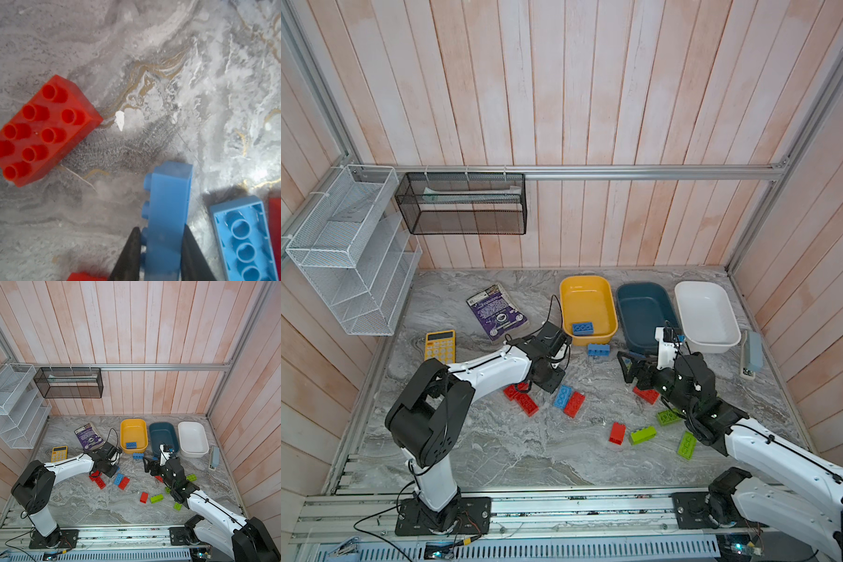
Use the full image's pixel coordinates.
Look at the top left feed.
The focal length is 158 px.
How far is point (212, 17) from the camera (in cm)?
10.2
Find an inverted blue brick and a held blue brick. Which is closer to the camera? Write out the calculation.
Inverted blue brick: at (243, 241), depth ≈ 10.7 cm
Held blue brick: at (168, 201), depth ≈ 8.1 cm
Compare the depths: 8.1 < 10.7
Answer: held blue brick
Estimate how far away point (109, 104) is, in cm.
11.0
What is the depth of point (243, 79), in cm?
10.5
